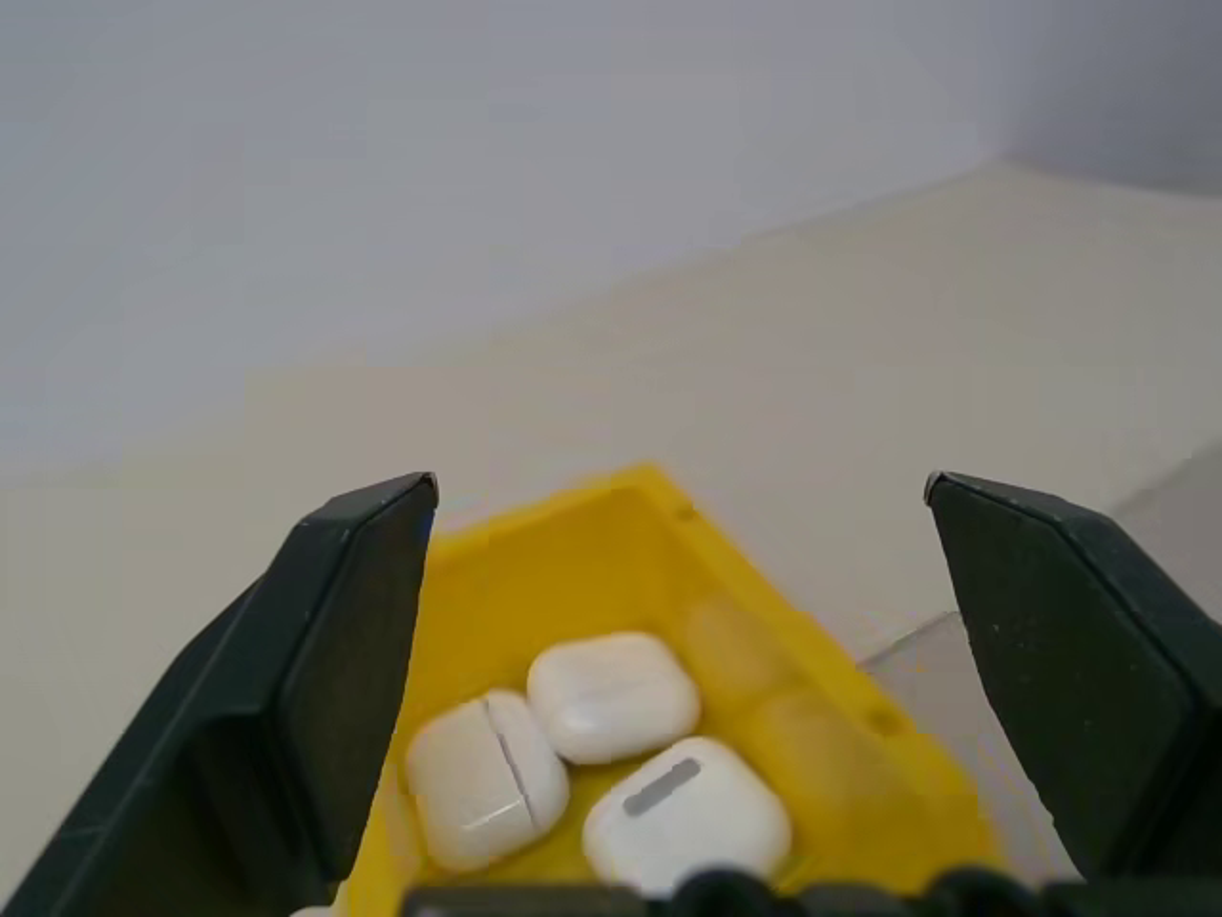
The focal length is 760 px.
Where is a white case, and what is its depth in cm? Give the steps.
Location: (613, 696)
Edges: (538, 716), (685, 674)
Size in the image = sqrt((685 - 538)^2 + (716 - 674)^2) = 153 px
True size: about 4.6 cm
Distance = focal length * true size / size in the image = 760 * 4.6 / 153 = 22.8 cm
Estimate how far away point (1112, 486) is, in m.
0.324
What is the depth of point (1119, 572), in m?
0.069
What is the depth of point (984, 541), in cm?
8.9
